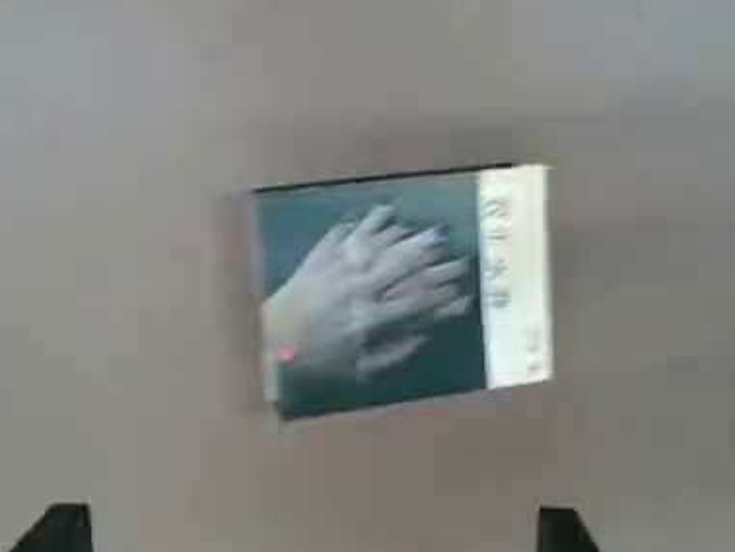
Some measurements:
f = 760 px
L/R of the book w.r.t. gripper - right
the book forward separation from fingertips along the tool axis - 38.3 centimetres
